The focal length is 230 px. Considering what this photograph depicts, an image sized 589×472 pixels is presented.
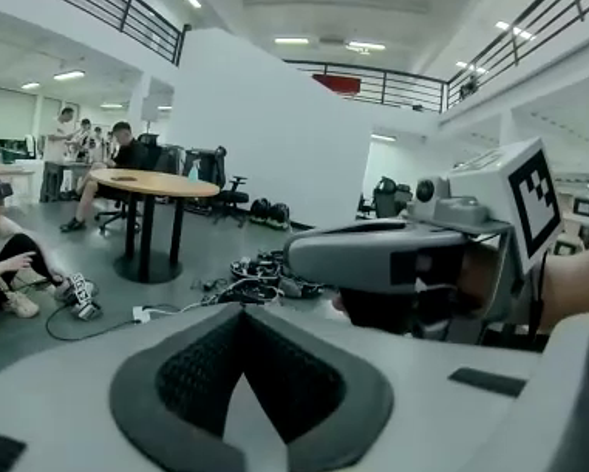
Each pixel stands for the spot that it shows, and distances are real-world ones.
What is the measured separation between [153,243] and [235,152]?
2.40 meters

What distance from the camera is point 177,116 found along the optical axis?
12.477ft

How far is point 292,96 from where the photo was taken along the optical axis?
3.59 metres

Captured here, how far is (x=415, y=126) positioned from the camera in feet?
16.10

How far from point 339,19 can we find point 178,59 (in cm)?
487.7

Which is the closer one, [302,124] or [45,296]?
[45,296]

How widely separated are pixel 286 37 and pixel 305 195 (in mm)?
6106

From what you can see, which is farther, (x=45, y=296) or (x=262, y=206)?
(x=262, y=206)

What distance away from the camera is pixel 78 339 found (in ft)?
2.79

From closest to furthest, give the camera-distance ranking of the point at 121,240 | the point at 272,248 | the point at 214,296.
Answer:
1. the point at 214,296
2. the point at 121,240
3. the point at 272,248

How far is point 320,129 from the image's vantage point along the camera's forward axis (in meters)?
3.71

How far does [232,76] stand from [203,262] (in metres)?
3.50

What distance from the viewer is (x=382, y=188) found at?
2407 millimetres

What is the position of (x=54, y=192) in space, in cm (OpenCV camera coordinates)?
(-357.9, -49.3, 232.6)

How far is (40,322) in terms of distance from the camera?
31.02 inches

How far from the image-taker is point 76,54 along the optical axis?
1.84 meters

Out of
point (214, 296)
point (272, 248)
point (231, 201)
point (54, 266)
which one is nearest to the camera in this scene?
point (54, 266)

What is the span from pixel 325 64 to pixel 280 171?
3.14m

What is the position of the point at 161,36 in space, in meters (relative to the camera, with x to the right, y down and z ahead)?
(-2.366, -3.746, 2.883)

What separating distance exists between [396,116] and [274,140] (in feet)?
10.24

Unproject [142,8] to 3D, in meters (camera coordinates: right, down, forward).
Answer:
(-2.517, -4.018, 2.308)

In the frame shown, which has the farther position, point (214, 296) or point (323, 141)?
point (323, 141)

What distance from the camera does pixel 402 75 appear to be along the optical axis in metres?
4.46
